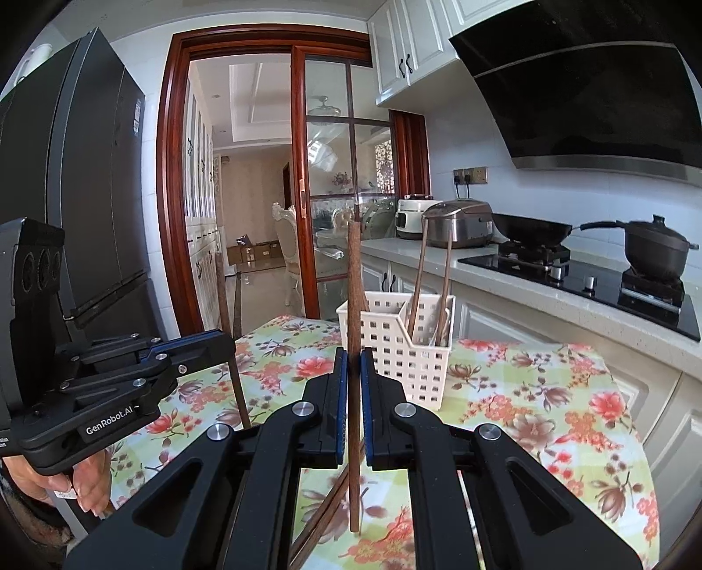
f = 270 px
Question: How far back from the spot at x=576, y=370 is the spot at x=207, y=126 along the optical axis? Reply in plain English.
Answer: In this image, the spot at x=207, y=126 is behind the spot at x=576, y=370 by roughly 2.13 m.

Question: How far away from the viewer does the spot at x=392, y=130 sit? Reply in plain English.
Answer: From the lens, the spot at x=392, y=130 is about 1.55 m away.

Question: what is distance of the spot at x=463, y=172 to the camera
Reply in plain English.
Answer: Measured from the camera, the spot at x=463, y=172 is 1.33 m away.

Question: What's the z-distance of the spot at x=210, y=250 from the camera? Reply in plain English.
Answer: The spot at x=210, y=250 is at a depth of 2.56 m.

